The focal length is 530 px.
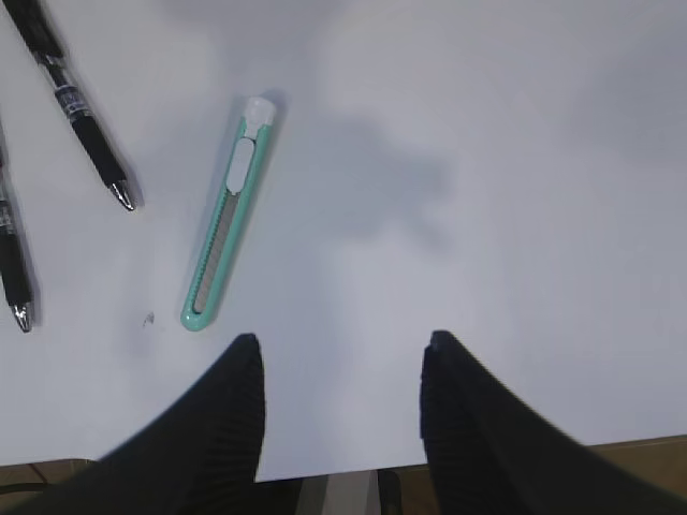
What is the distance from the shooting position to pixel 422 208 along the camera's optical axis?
27.8 centimetres

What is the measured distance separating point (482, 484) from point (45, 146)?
294 millimetres

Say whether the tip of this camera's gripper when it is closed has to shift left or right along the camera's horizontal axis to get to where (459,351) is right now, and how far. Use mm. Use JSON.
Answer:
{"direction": "right", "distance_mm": 24}

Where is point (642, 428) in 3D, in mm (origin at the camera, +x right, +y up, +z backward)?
(154, -100, -276)

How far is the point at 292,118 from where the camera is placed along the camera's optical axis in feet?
0.920

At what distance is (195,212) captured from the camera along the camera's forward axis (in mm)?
287

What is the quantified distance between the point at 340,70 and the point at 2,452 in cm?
28.6

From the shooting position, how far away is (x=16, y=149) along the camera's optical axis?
0.292m

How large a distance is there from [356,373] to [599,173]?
164 mm

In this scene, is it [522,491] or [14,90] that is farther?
[14,90]

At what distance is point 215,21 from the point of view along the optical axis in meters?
0.281

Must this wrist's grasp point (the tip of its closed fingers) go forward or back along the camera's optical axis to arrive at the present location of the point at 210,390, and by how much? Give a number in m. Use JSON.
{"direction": "back", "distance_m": 0.030}

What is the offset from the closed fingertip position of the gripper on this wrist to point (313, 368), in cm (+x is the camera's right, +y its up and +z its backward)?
(-1.6, -4.6, -16.5)

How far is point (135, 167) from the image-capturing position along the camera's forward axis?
0.288 meters

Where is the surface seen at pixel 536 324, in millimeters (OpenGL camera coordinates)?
(100, -46, -277)

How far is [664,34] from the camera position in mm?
266

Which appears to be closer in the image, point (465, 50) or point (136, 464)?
point (136, 464)

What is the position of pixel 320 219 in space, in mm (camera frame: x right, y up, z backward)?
(-14, 10, -282)

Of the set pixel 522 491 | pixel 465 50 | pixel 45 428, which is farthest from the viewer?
pixel 45 428

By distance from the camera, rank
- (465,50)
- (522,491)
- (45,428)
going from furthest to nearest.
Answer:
1. (45,428)
2. (465,50)
3. (522,491)

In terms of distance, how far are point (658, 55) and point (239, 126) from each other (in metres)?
0.214

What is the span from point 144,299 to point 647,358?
0.881ft

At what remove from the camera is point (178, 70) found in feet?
0.930

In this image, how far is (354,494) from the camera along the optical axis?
78.8 cm

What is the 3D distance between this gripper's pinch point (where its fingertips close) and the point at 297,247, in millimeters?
166

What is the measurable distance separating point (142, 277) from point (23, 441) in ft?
0.386
